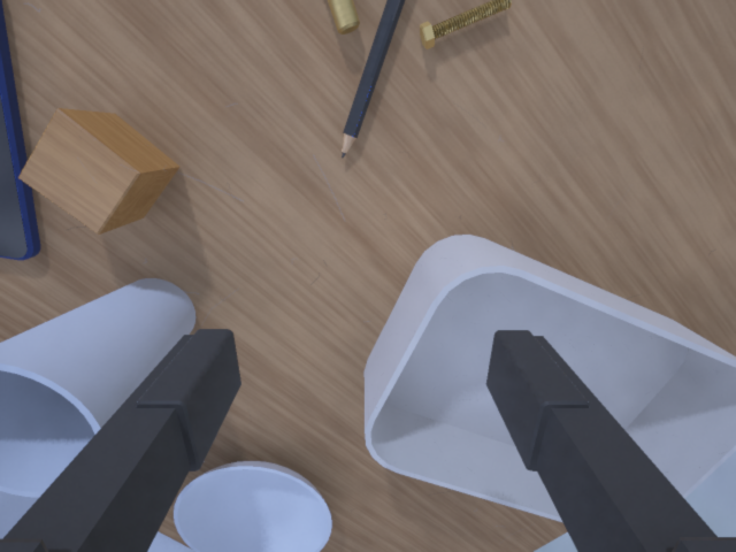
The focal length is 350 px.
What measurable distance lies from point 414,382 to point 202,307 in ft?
0.483

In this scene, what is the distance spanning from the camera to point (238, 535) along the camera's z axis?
28.8 centimetres

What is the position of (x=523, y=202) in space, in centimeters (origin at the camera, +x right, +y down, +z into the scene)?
(8.9, -4.2, 20.1)

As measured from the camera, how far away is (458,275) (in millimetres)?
160

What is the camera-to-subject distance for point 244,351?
0.234 meters

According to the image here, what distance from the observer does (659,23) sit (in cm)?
17.0

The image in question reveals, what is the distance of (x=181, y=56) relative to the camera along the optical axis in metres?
0.172

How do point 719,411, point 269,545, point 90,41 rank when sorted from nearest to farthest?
point 90,41, point 719,411, point 269,545

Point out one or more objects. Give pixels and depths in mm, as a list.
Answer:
- bolt (460, 21): 163 mm
- bin (606, 351): 235 mm
- bowl (252, 511): 285 mm
- pencil (372, 71): 169 mm
- cup (83, 370): 133 mm
- cube (98, 169): 154 mm

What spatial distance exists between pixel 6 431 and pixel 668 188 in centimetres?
34.8

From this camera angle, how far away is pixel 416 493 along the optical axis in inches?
11.28

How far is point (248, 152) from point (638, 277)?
24.3 cm

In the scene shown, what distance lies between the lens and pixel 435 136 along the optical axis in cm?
18.7

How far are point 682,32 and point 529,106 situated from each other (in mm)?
77

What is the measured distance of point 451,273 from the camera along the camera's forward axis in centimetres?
16.6

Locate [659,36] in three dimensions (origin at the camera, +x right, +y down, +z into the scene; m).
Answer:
(0.142, -0.117, 0.172)

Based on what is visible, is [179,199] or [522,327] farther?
[522,327]

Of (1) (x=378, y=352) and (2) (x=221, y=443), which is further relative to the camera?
(2) (x=221, y=443)
